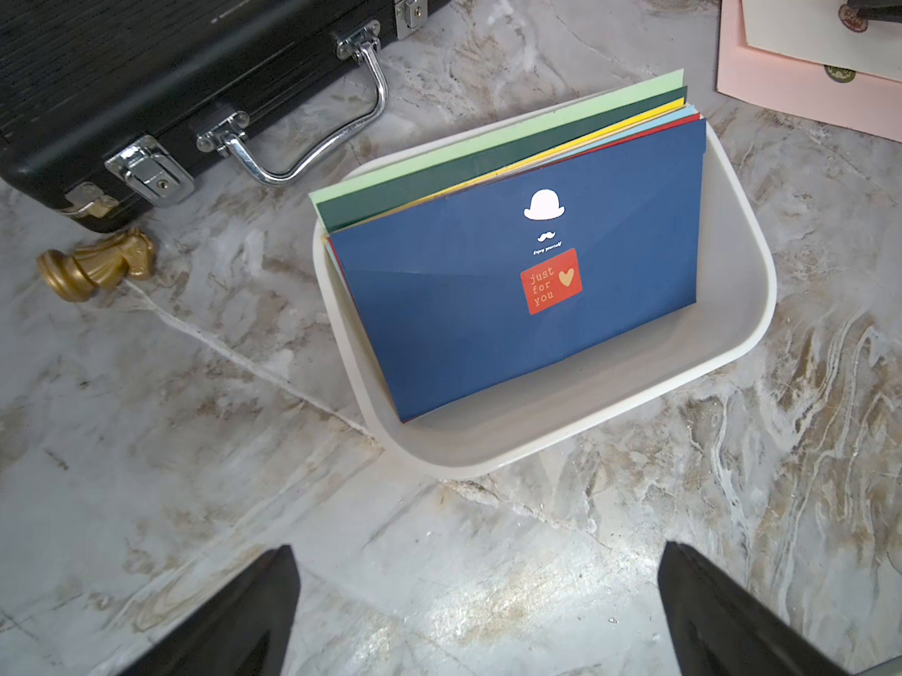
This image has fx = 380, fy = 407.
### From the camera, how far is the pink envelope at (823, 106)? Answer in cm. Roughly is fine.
~33 cm

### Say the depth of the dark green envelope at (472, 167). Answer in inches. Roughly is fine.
~8 in

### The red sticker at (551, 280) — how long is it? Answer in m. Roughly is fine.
~0.04 m

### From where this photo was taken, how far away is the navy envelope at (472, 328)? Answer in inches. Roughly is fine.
~9 in

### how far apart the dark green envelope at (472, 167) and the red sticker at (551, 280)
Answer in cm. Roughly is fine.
~7 cm

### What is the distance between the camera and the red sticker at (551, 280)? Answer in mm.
~225 mm

